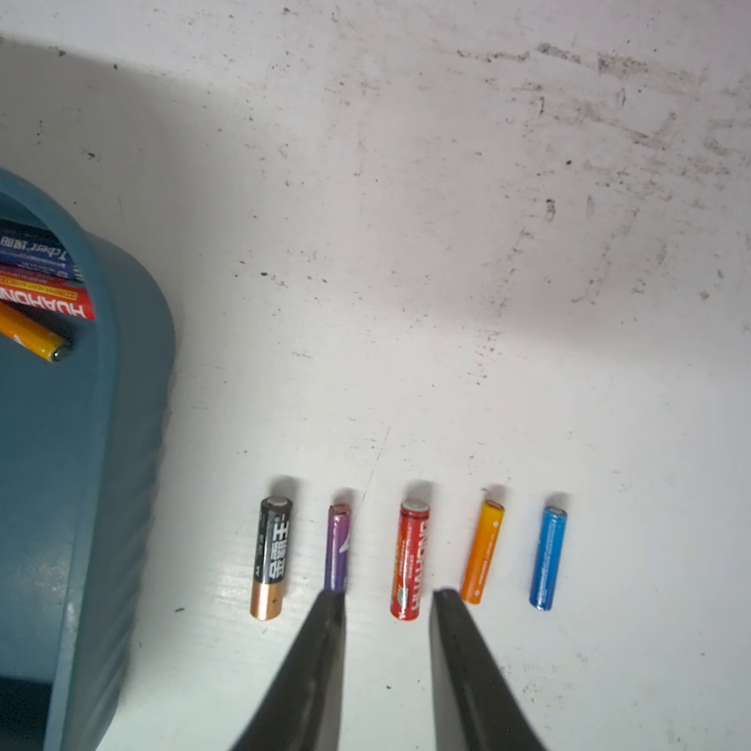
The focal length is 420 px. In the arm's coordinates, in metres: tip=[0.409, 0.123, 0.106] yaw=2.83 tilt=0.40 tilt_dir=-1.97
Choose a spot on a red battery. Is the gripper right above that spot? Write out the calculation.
Red battery: at (409, 559)
Where the gripper would land: (372, 478)
Offset right in the image ≈ 0.016 m
Offset up in the image ≈ -0.031 m
Image right, in the arm's axes = (cos(yaw), sin(yaw)) = (cos(2.83), sin(2.83)) = (-0.952, 0.307)
Image up, in the arm's axes = (-sin(yaw), cos(yaw)) = (-0.307, -0.952)
Move = offset right × image right + offset up × image up = 0.016 × (-0.952, 0.307) + (-0.031) × (-0.307, -0.952) = (-0.006, 0.034) m
Goal = tip + move = (0.409, 0.123) + (-0.006, 0.034) = (0.403, 0.157) m
Length of the move = √((-0.006)² + 0.034²) = 0.035 m
Lined up (within 0.02 m)? 0.035 ≥ 0.02, so no
